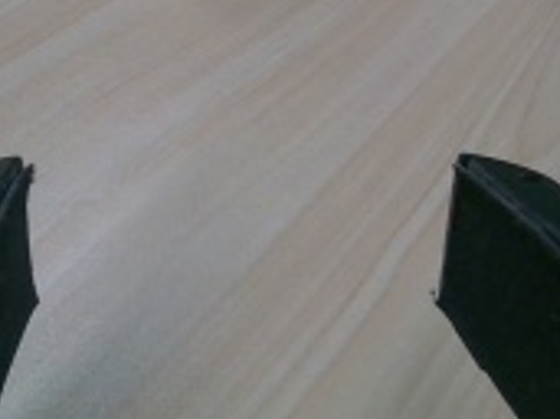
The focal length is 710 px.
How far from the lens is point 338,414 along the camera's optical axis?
0.163m

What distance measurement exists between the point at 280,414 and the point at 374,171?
74 mm

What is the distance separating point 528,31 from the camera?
256mm

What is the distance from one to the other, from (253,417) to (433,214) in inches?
3.06

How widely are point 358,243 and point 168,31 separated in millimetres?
81

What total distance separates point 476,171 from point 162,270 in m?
0.087

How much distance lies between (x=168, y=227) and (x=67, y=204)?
0.082 ft

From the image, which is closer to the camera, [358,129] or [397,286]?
[397,286]

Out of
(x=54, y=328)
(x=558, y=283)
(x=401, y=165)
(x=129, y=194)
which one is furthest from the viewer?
(x=401, y=165)

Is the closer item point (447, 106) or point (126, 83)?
point (126, 83)

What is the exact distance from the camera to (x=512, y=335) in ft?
0.298

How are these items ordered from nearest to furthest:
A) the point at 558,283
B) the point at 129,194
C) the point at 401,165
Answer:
the point at 558,283 → the point at 129,194 → the point at 401,165

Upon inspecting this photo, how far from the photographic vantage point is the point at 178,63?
197 mm

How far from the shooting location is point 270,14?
22.0 cm

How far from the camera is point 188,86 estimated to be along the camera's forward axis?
19.4 centimetres

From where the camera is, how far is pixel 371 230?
190 millimetres

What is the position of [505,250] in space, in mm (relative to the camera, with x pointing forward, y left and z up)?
(91, -27, -5)

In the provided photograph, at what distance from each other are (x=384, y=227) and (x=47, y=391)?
0.312 feet

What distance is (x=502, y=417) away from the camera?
0.177 m

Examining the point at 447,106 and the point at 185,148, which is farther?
the point at 447,106

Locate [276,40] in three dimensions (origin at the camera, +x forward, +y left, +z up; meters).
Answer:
(0.215, 0.001, 0.051)

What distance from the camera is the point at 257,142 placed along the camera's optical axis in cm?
19.3

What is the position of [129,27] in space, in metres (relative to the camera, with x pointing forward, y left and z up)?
(0.199, 0.043, 0.052)
